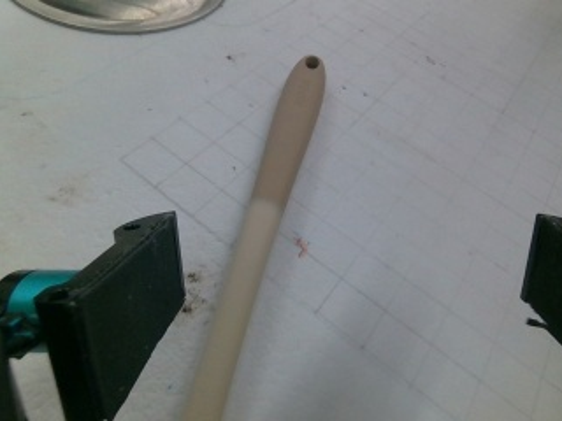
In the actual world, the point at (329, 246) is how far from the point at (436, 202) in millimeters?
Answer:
69 mm.
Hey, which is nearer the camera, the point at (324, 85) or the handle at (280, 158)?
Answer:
The handle at (280, 158).
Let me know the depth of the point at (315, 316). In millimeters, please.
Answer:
160 mm.
